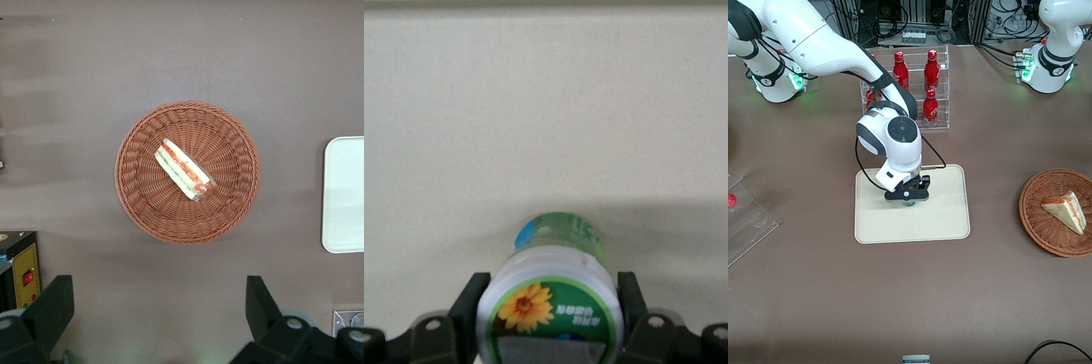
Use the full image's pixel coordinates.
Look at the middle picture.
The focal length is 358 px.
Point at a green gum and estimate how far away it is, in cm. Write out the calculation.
Location: (553, 296)
Edge pixels: (481, 298), (618, 298)
Size in the image = 618 - 481 = 137 px
Actual size ~ 4.8 cm
Depth = focal length * actual size / size in the image = 358 * 4.8 / 137 = 12.5 cm
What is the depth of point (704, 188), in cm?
21.1
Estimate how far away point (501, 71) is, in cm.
20.7
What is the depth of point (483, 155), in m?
0.209
